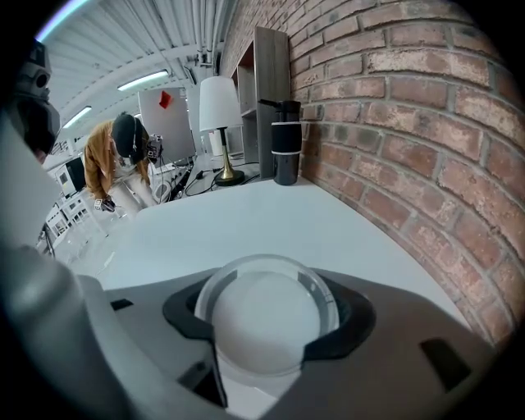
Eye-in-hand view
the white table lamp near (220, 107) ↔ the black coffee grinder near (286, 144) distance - 248 mm.
